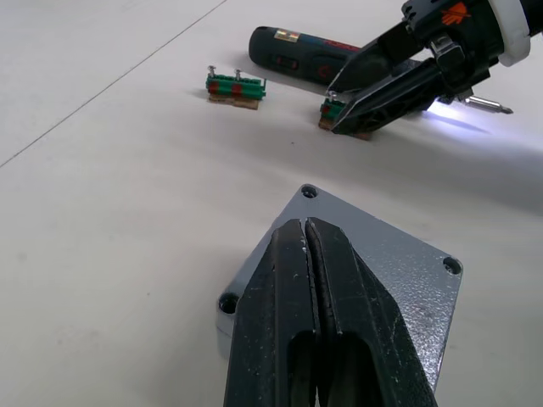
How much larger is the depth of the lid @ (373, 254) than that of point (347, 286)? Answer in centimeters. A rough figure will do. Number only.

6

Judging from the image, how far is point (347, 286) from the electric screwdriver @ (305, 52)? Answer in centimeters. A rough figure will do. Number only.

26

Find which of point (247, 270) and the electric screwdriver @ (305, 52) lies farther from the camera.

electric screwdriver @ (305, 52)

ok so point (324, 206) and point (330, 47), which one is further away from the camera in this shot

point (330, 47)

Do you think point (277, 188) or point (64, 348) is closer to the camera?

point (64, 348)

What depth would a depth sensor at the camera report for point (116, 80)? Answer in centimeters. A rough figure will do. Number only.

27

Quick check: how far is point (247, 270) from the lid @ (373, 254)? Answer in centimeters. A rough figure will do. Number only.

5

